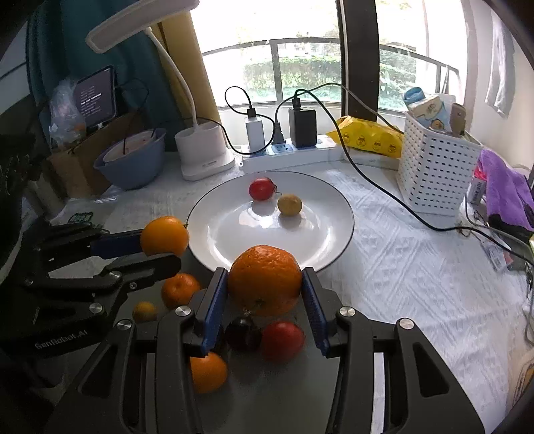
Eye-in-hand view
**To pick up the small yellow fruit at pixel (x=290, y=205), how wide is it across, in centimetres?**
~3 cm.

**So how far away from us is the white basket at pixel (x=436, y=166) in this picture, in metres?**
~0.17 m.

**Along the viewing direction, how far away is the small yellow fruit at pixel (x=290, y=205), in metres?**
~0.23 m.

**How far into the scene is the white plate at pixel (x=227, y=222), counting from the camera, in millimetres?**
~245 mm.

